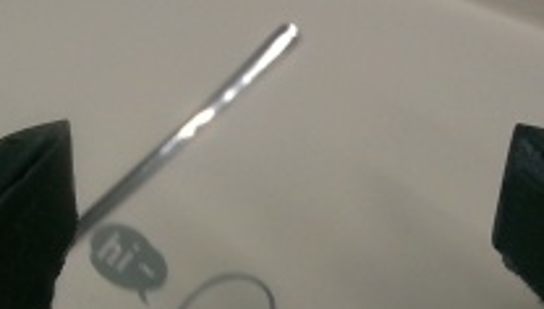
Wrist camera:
Q1. How far is the surface at (435,119) to the surface at (32,242)?
A1. About 16.6cm.

Q2. farther from camera: the surface at (32,242) than the surface at (377,113)? (yes/no)
A2. No.

Q3. Depth-wise, the surface at (179,98) or the surface at (524,213): which comes first?
A3. The surface at (524,213).

Q4. Looking at this photo, is the surface at (435,119) or the surface at (299,268) farther from where the picture was taken?
A4. The surface at (435,119).

Q5. If I'm looking through this camera, how far away is the surface at (139,82)?
A5. About 23.5cm.

